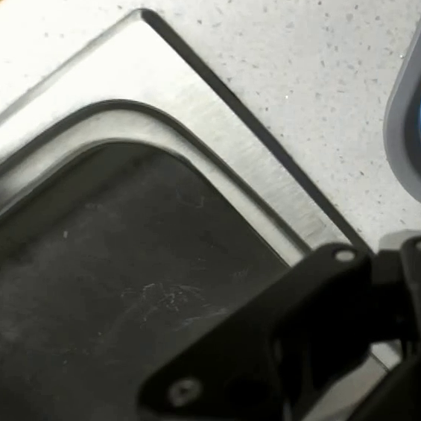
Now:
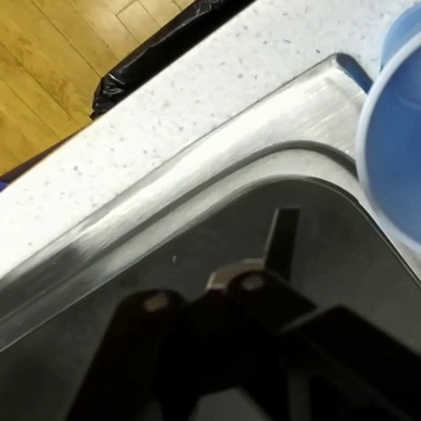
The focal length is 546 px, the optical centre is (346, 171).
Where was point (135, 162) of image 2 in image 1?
out of view
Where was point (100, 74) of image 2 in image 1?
hidden
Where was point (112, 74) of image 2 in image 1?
hidden
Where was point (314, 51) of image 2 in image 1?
[116, 7]
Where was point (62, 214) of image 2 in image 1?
out of view
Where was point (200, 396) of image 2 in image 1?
on the gripper
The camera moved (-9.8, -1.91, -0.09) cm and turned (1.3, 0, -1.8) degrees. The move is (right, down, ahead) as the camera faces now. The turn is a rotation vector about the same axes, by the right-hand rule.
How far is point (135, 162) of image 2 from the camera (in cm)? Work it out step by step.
In image 1: out of view, so can't triangulate
Depth by eye ~ 30.9 cm
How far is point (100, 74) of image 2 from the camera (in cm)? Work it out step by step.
In image 1: hidden, so can't triangulate
Depth by eye ~ 117.6 cm
